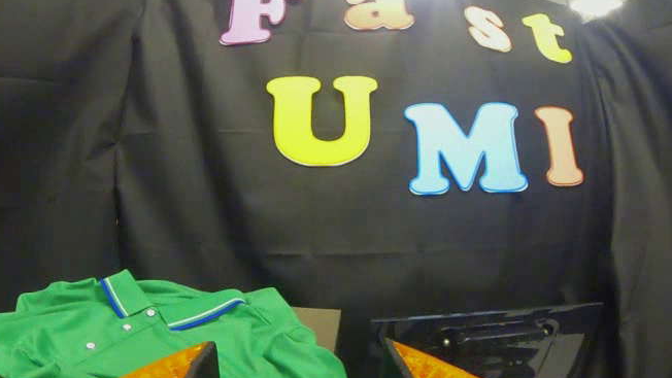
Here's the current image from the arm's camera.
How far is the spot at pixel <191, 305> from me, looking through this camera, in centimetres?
33.6 centimetres
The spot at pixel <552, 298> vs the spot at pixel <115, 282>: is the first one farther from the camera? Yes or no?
yes
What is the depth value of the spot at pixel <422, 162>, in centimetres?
95.7 centimetres
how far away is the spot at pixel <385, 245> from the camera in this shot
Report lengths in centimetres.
93.5 centimetres
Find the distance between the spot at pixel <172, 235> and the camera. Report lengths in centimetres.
90.2 centimetres
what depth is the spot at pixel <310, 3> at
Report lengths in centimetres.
101.5 centimetres
